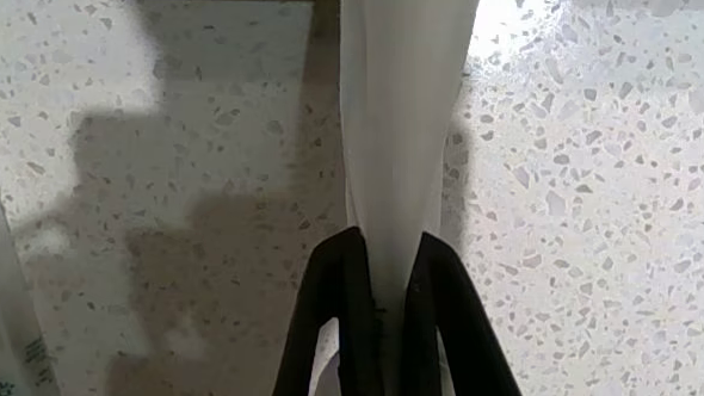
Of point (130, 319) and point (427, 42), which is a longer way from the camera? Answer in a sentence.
Point (130, 319) is the more distant one.

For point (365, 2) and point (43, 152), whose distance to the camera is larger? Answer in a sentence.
That's point (43, 152).

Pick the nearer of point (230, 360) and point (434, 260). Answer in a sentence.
Point (434, 260) is nearer the lens.

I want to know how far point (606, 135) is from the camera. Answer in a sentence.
It's about 24.5 centimeters away.

